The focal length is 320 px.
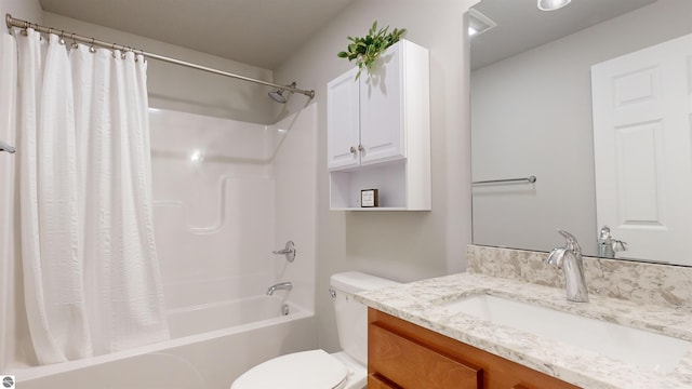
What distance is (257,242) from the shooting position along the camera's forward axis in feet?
9.12

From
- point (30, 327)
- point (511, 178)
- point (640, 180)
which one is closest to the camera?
point (640, 180)

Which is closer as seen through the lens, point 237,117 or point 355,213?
point 355,213

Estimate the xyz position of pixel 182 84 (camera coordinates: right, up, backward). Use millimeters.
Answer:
(-1294, 867, -2520)

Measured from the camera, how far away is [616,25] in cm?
95

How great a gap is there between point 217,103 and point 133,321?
5.74 ft

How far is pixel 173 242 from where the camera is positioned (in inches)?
95.4

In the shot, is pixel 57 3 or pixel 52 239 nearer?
pixel 52 239

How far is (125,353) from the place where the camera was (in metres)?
1.57

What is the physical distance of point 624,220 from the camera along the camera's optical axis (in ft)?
3.01

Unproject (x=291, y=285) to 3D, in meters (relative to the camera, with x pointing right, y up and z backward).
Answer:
(-0.42, -0.70, -2.45)

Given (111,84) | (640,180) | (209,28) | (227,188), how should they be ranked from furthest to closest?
(227,188) > (209,28) > (111,84) > (640,180)

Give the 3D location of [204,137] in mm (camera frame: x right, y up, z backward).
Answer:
(-1158, 466, -2617)

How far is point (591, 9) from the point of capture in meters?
1.00

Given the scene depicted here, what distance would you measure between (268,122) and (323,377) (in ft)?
7.48

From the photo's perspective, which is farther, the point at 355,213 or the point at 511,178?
the point at 355,213

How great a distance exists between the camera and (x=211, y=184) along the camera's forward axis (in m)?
2.63

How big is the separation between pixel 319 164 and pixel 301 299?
38.9 inches

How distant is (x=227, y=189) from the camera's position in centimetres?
269

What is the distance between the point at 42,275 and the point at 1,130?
0.70 metres

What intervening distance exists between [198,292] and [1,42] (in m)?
1.83

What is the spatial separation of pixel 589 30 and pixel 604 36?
0.05 meters

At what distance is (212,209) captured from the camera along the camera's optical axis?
2625mm
